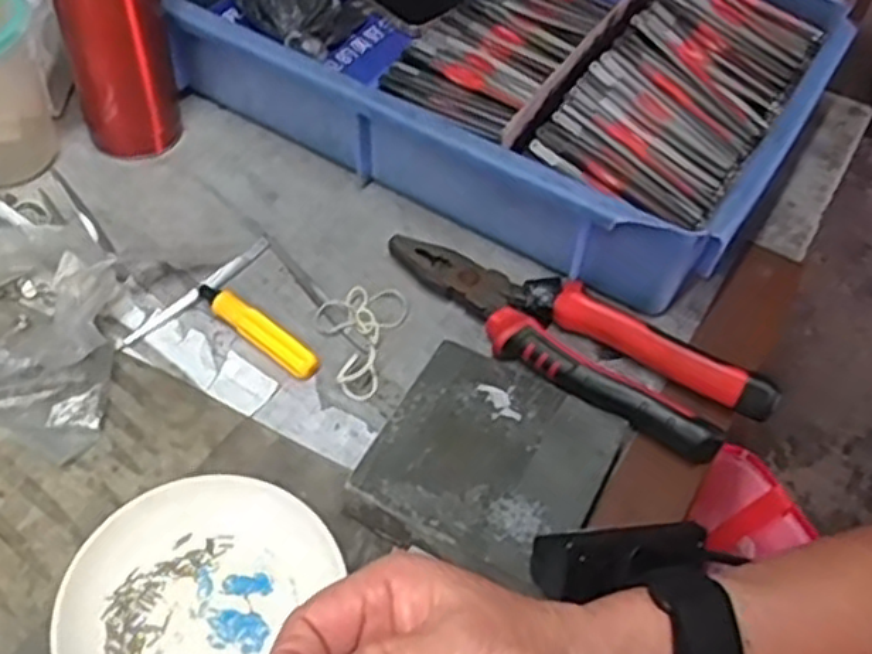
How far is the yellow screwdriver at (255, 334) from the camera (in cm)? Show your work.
Edge pixels: (202, 286), (315, 373)
True size across the line of sight ≈ 7.7 cm
Size in pixels = √((315 - 202)² + (373 - 286)²) = 143 px
Focal length ≈ 910 px
Distance from the camera = focal length · true size / size in pixels = 910 · 7.7 / 143 = 49.0 cm
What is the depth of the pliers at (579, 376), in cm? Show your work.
Edge pixels: (397, 234), (766, 419)
True size across the line of sight ≈ 22.5 cm
Size in pixels = √((766 - 397)² + (419 - 234)²) = 413 px
Distance from the camera = focal length · true size / size in pixels = 910 · 22.5 / 413 = 49.6 cm
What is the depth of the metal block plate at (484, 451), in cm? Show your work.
Edge pixels: (391, 415), (587, 519)
True size across the line of sight ≈ 10.9 cm
Size in pixels = √((587 - 391)² + (519 - 415)²) = 222 px
Distance from the camera = focal length · true size / size in pixels = 910 · 10.9 / 222 = 44.7 cm
